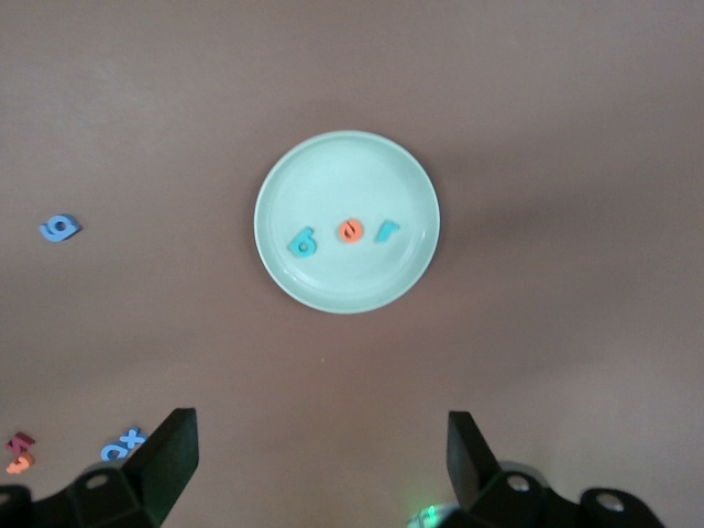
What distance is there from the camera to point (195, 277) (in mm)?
486

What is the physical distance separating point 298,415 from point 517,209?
0.378 meters

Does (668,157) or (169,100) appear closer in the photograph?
(169,100)

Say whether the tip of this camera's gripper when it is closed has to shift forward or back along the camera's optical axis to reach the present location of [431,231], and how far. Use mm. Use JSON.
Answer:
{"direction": "forward", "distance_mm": 309}

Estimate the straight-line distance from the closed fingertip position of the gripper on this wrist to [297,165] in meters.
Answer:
0.329

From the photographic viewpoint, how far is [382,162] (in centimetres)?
45.5

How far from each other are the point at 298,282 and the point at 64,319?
275mm

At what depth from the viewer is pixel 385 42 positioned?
423mm

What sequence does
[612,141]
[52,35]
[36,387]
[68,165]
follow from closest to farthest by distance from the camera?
[52,35] → [68,165] → [612,141] → [36,387]

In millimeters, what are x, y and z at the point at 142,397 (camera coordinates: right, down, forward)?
(-267, 166, 531)

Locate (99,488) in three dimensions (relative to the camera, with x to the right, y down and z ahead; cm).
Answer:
(-6.2, 5.4, 10.3)

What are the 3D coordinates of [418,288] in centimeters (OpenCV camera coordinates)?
(7.7, 2.8, 51.6)

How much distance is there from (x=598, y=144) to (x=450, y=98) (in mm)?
183

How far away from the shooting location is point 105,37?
1.308 feet

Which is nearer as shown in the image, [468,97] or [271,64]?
[271,64]

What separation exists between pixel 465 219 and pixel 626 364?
0.325 metres

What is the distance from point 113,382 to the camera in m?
0.520

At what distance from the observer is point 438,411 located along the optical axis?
1.902 feet

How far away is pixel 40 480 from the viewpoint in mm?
556

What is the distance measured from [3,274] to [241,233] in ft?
0.864

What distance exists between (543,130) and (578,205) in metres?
0.101

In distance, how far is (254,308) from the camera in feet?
1.659

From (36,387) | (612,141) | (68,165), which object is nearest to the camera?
(68,165)

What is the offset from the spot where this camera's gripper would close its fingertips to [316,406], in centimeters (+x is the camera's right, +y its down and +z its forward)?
(-4.0, 12.5, 39.5)

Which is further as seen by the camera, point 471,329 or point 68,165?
point 471,329

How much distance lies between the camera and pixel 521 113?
1.505 ft

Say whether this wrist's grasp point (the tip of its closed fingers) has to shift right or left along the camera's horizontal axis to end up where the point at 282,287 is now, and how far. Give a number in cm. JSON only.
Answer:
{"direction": "left", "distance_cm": 6.9}
